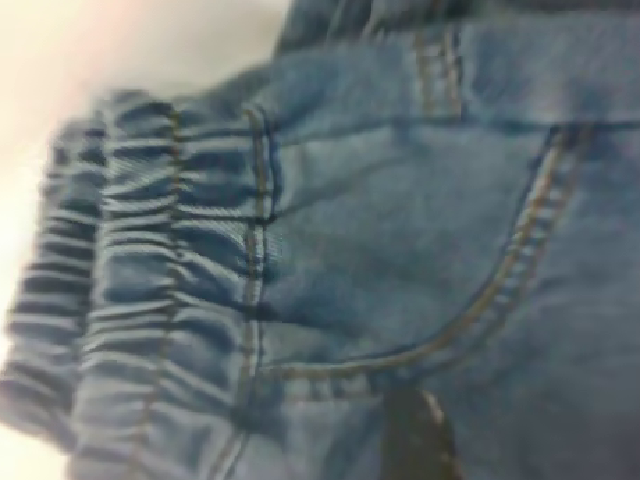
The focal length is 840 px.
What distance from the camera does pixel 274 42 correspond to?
0.257 meters

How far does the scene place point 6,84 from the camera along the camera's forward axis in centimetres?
26.6

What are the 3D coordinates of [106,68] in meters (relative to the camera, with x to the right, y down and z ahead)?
(-0.067, -0.054, 0.263)

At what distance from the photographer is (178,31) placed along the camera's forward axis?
0.849 ft

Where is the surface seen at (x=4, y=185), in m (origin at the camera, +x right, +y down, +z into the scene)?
(-0.103, -0.018, 0.273)

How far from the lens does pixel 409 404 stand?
0.119 m

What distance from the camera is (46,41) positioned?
0.861 ft

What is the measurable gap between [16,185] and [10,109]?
25mm

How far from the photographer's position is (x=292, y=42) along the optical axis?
0.257m

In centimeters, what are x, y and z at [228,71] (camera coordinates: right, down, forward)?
(-2.8, -5.2, 26.0)

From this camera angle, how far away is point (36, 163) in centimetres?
27.0

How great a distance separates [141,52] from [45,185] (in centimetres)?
5.3

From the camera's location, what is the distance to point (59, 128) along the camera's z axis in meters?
0.267

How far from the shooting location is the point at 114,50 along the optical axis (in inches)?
10.31

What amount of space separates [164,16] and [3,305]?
110 millimetres
